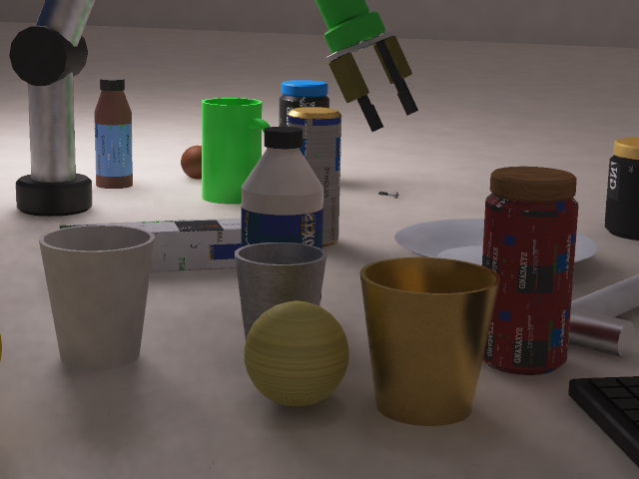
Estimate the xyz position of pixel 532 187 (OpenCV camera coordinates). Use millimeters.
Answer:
(144, -35, 794)

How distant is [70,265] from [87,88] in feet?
5.59

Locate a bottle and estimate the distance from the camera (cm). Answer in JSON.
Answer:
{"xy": [113, 136], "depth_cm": 141.9}

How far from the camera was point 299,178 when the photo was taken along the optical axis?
0.91 meters

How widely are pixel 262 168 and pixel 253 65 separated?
211.9cm

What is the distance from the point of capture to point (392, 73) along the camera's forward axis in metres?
1.26

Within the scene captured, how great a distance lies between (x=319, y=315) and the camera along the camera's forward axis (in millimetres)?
744

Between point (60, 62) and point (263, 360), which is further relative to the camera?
point (60, 62)

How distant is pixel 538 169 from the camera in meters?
0.84

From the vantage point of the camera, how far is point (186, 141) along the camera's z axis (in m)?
1.80

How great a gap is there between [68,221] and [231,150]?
0.21 m

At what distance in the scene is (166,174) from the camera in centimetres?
153.5

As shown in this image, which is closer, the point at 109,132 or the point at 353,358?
the point at 353,358

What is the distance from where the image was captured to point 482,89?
2569mm

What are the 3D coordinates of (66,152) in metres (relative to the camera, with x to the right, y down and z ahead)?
(-0.277, -0.095, 1.288)

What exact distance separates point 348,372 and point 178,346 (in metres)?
0.13

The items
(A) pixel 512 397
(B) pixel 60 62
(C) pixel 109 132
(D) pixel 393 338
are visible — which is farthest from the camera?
(C) pixel 109 132

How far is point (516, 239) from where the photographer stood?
80.3cm
